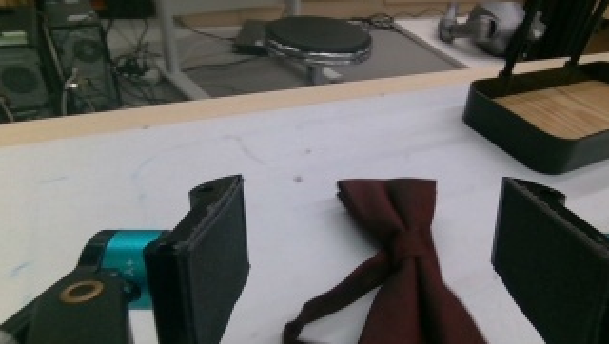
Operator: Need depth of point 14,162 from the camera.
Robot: Approximately 10.4 inches
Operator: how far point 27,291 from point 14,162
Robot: Approximately 4.4 inches
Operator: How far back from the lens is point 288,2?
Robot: Approximately 72.9 inches
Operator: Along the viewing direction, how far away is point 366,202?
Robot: Approximately 8.7 inches
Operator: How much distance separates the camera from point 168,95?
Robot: Approximately 66.0 inches
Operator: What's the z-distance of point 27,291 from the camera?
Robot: Approximately 7.4 inches
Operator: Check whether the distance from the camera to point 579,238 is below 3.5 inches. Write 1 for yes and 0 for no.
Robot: 1
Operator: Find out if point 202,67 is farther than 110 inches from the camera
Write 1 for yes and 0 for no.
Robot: 0
